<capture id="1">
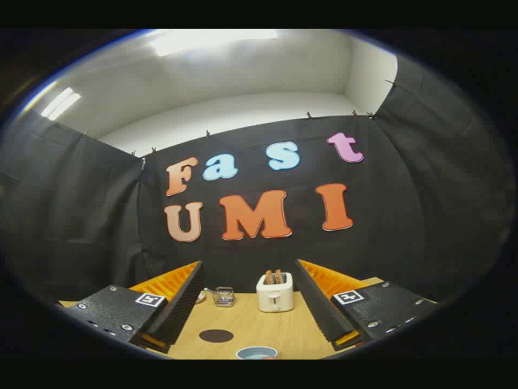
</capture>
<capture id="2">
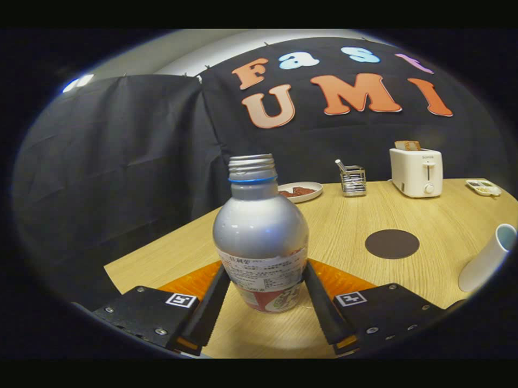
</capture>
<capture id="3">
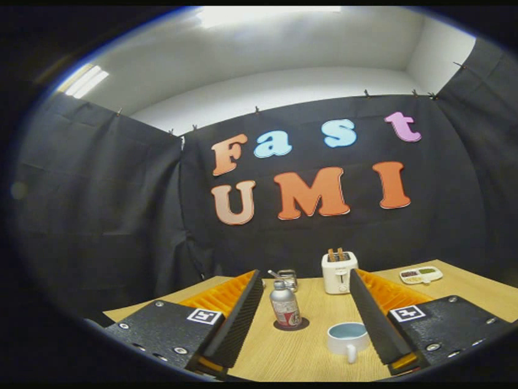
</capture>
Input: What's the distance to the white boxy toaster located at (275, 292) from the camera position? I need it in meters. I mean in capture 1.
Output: 0.530
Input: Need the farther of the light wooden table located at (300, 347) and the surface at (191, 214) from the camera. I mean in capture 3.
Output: surface at (191, 214)
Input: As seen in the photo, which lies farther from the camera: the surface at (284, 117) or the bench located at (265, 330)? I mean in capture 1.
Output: surface at (284, 117)
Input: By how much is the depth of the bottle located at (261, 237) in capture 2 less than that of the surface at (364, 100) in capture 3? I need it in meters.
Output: 0.855
